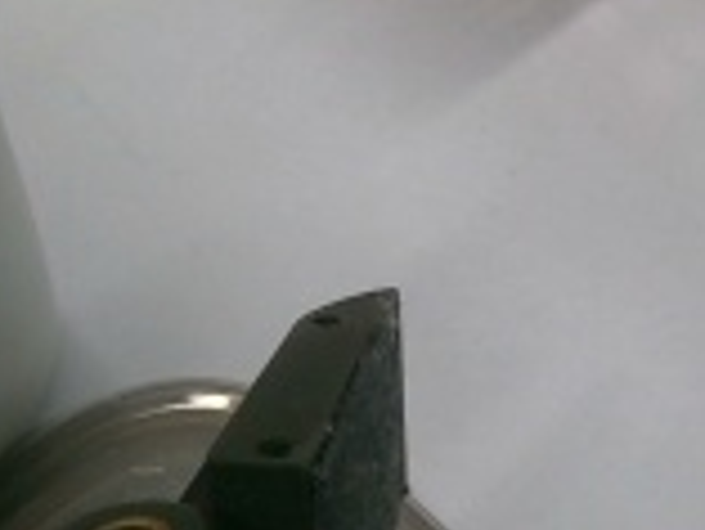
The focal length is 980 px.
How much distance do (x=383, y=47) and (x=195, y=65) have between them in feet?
0.125

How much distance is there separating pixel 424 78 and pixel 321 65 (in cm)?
2.1

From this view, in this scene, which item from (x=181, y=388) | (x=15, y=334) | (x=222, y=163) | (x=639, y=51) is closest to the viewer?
(x=15, y=334)

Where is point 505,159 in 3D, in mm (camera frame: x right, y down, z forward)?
(32, -22, 201)

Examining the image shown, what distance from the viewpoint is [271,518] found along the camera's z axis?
0.242 ft

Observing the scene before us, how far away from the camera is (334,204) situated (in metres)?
0.193

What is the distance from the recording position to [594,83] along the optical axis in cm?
21.2

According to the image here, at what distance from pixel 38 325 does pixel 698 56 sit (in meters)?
0.151

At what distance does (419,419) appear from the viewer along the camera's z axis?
0.174 m

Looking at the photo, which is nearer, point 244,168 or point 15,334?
point 15,334

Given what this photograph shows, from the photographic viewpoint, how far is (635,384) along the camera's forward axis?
0.591 ft

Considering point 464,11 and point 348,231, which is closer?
point 348,231

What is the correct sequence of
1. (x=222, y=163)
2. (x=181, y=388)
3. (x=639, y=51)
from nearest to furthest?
(x=181, y=388) → (x=222, y=163) → (x=639, y=51)

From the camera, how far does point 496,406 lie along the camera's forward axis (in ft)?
0.578

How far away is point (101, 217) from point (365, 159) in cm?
5.0

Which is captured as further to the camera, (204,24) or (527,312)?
(204,24)

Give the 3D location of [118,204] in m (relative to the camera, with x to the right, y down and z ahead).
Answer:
(-0.041, -0.010, 0.189)

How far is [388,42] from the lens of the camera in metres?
0.211

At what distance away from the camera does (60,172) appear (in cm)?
19.1

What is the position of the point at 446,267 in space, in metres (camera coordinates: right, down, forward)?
(0.019, 0.001, 0.189)

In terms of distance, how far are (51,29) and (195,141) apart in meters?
0.036

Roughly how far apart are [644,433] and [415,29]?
0.098m

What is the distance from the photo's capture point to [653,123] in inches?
8.19
